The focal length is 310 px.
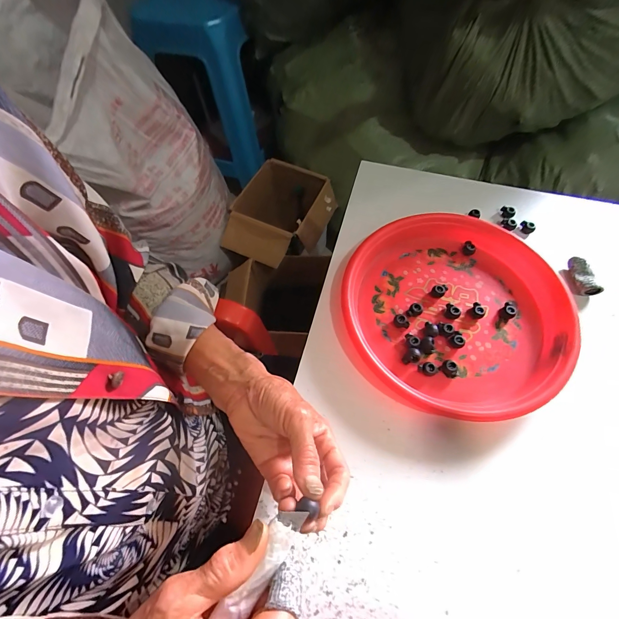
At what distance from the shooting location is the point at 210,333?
31.3 centimetres

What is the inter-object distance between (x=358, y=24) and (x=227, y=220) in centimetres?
50.5

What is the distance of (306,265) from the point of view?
761 millimetres

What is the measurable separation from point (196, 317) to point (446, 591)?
0.330m

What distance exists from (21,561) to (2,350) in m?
0.130

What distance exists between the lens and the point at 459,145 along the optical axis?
71.1 cm

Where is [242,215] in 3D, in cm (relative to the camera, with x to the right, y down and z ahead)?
(-16.1, -22.6, 75.7)

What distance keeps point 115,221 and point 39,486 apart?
0.748ft

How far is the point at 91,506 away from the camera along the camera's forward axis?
0.723 feet

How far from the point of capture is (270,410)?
257 mm

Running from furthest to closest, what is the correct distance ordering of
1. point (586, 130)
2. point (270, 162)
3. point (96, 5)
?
1. point (270, 162)
2. point (586, 130)
3. point (96, 5)

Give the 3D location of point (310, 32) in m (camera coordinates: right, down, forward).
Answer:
(0.001, -0.604, 0.684)

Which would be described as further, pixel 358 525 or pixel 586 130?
pixel 586 130

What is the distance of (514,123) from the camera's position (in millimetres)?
638

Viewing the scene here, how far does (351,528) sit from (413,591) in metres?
0.067

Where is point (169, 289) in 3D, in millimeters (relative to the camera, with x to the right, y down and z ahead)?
(-146, -21, 325)

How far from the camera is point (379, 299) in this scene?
1.276ft

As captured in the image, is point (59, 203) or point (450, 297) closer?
point (59, 203)

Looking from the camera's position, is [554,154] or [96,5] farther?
[554,154]

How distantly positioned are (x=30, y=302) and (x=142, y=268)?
14.4cm

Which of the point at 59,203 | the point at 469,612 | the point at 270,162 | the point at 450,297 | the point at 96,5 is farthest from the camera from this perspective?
the point at 270,162

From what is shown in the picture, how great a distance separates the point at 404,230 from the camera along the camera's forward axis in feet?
1.358

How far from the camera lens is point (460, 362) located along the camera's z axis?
35.1 centimetres
